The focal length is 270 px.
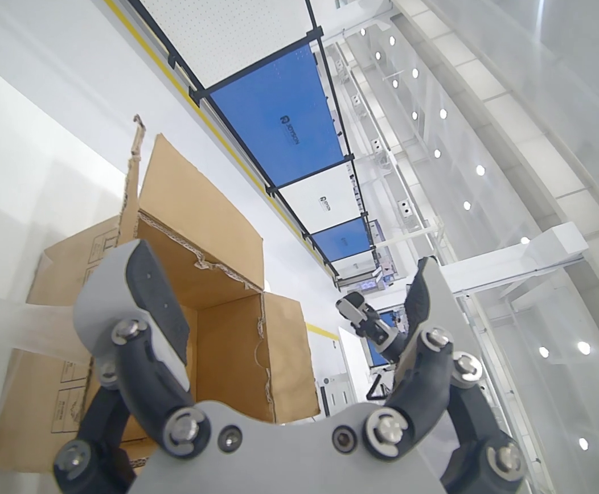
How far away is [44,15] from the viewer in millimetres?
1047

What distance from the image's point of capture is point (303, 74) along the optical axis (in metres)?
2.27

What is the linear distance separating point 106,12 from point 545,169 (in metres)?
8.39

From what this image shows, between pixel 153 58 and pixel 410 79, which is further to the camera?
pixel 410 79

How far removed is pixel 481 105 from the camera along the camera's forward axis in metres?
7.01

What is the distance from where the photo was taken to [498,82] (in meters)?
6.96

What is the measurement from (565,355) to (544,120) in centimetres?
596.2

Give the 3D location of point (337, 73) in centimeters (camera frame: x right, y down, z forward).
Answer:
(124.0, -562.8, 873.6)

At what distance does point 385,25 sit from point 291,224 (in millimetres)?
8570

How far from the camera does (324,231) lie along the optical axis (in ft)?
14.92

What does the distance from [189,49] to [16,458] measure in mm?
2476

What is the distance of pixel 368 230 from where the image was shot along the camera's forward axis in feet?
15.54

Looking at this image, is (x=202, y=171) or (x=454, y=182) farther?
(x=454, y=182)

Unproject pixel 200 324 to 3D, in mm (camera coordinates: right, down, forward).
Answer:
(-204, 159, 548)

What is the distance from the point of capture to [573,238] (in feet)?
18.39

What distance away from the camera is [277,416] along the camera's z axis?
42.7 centimetres

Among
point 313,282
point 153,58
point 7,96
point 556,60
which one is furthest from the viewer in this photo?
point 556,60

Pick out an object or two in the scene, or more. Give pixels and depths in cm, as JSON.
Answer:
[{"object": "box", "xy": [226, 312], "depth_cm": 53.7}]
